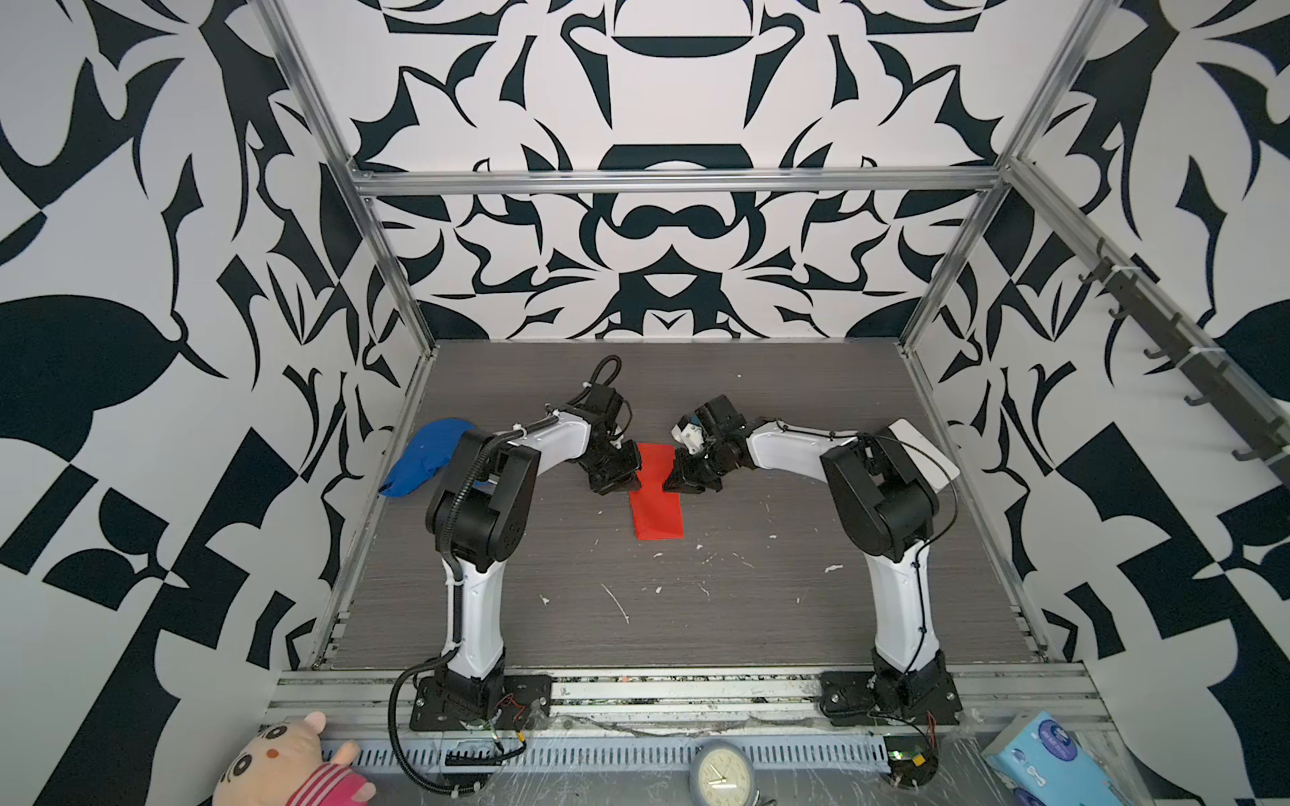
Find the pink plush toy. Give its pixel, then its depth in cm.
(289, 762), 64.3 cm
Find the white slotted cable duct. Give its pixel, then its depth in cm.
(576, 752), 71.5 cm
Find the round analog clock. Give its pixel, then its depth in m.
(722, 772), 0.663 m
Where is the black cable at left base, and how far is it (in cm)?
(388, 708), 69.8 cm
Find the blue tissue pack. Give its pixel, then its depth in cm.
(1037, 760), 66.4 cm
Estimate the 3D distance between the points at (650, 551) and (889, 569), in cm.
43.6
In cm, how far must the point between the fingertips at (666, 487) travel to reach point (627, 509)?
8.9
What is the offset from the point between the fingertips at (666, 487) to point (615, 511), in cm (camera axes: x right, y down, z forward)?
-9.8, 3.7, -3.7
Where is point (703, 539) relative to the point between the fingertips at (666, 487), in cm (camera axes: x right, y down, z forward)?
6.3, 8.1, -6.8
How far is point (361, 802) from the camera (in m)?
0.645
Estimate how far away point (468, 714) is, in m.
0.686
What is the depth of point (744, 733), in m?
0.733
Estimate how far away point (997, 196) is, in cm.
97.1
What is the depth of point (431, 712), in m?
0.742
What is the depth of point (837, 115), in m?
0.884
